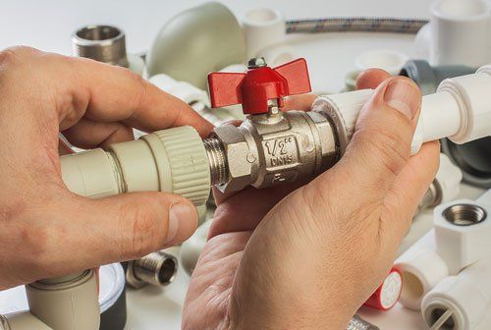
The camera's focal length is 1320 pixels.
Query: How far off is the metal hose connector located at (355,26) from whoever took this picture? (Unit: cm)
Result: 102.6
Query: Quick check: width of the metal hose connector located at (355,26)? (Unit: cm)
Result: 1.1
